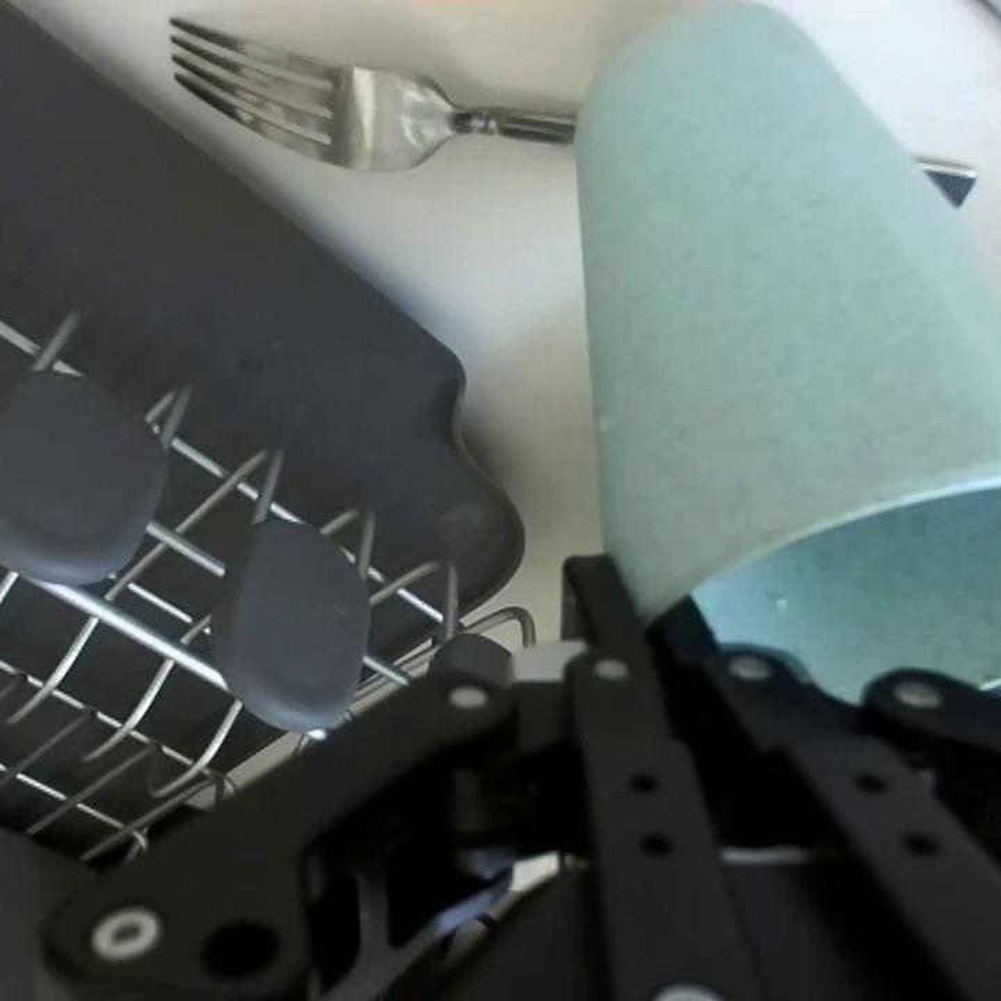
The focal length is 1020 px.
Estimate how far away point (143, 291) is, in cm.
29.0
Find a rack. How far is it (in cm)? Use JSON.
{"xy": [212, 313], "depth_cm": 29.4}
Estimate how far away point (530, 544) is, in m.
0.368
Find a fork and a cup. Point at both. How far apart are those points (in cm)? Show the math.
Fork: at (387, 120), depth ~ 25.8 cm
Cup: at (782, 306), depth ~ 14.0 cm
Difference across the image ~ 9.3 cm
Depth difference = 25.8 - 14.0 = 11.8 cm
Straight-line distance = sqrt(difference across the image**2 + depth difference**2) = sqrt(9.3**2 + 11.8**2) = 15.0 cm
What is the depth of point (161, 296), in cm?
29.2
